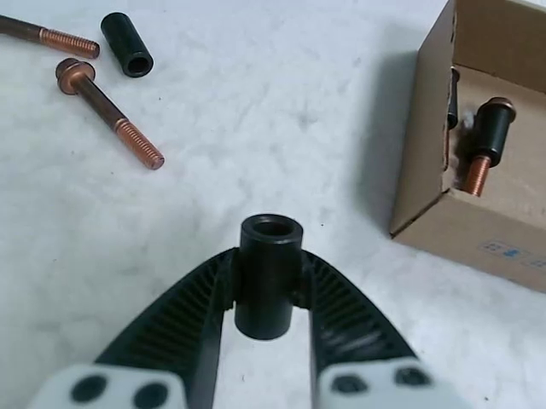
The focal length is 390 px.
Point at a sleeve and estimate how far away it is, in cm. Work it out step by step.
Position in the image: (270, 290)
Opposite edges: (272, 214), (272, 339)
Span in the image = 339 - 214 = 125 px
Physical span: about 4.1 cm
Distance from the camera = focal length * physical span / span in the image = 390 * 4.1 / 125 = 12.8 cm
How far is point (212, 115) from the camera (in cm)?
21.8
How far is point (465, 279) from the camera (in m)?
0.19
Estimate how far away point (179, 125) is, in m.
0.21
